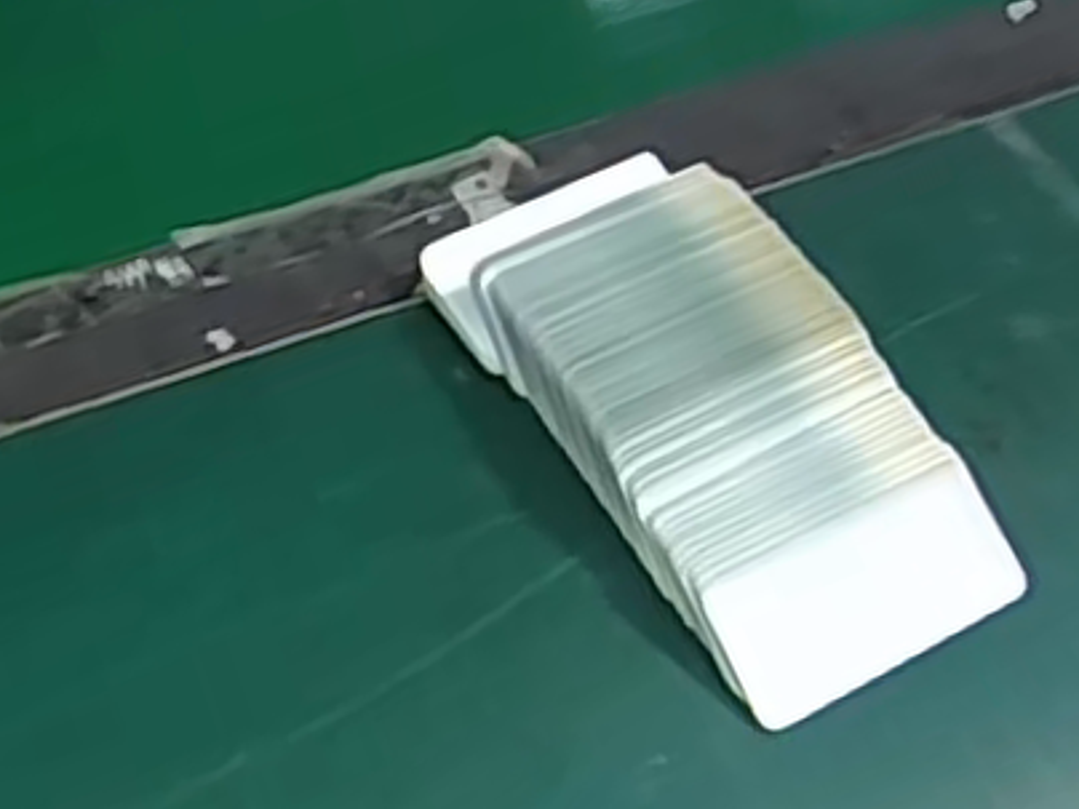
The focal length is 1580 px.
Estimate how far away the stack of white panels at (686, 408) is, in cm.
39.5
